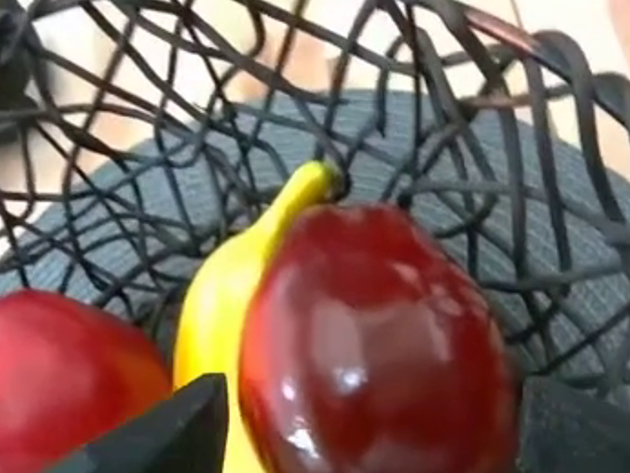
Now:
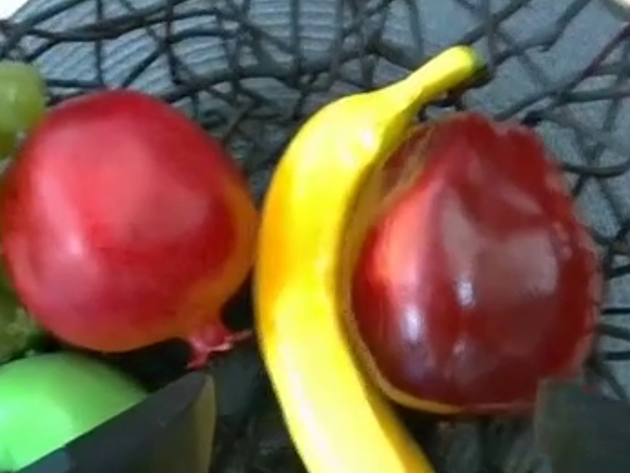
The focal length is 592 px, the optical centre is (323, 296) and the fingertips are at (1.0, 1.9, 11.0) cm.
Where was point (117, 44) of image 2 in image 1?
[38, 268]
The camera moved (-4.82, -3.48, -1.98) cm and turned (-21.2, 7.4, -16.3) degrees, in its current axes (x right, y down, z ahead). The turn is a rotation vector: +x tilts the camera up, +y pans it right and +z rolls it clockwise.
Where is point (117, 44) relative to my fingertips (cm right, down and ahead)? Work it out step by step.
In image 1: (38, 268)
Lens distortion: small
With the camera's turn undone = (38, 268) rotated by (21.2, -7.4, 16.3) degrees = (-48, -89)
Disparity in x = -48 - 117 = -165 px
Pixels from centre = -48 - 323 = -371 px
Depth = (focal length * move right - pixels from centre * move ahead) / disparity = (592 * (-4.82) - (-371) * (-1.98)) / (-165) = (-2853.44 - 734.58) / (-165) = -3588.02 / (-165) = 21.7 cm
Right of the camera = (x - centre x) * depth / focal length = (117 - 323) * 21.7 / 592 = -7.6 cm
Down from the camera = (y - centre y) * depth / focal length = (44 - 296) * 21.7 / 592 = -9.2 cm
Offset = (right, down, depth) - fingertips = (-7.6, -9.2, 21.7) - (1.0, 1.9, 11.0) = (-8.6, -11.1, 10.7) cm
Would closing now pinch that exact spot? no
